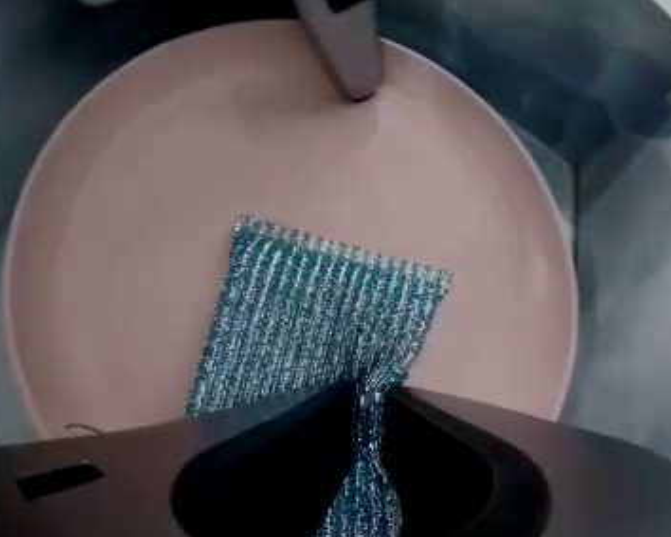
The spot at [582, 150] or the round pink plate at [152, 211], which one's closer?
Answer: the round pink plate at [152, 211]
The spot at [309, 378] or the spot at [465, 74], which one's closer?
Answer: the spot at [309, 378]
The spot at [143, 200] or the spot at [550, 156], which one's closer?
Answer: the spot at [143, 200]
